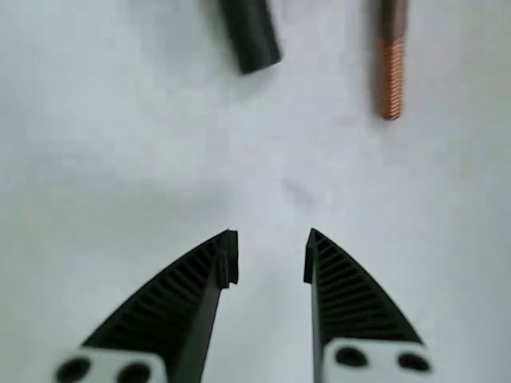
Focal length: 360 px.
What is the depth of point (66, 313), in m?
0.197
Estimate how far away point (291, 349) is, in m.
0.195
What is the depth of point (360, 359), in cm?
7.5
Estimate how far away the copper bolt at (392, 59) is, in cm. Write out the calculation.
True size ≈ 1.1 cm
Edges: (376, 58), (403, 60)
Size in the image = √((403 − 376)² + (60 − 58)²) = 27 px
Depth = focal length × true size / size in the image = 360 × 1.1 / 27 = 14.7 cm
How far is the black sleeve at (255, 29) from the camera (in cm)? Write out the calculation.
True size ≈ 1.8 cm
Edges: (228, 38), (273, 25)
Size in the image = √((273 − 228)² + (38 − 25)²) = 47 px
Depth = focal length × true size / size in the image = 360 × 1.8 / 47 = 13.8 cm
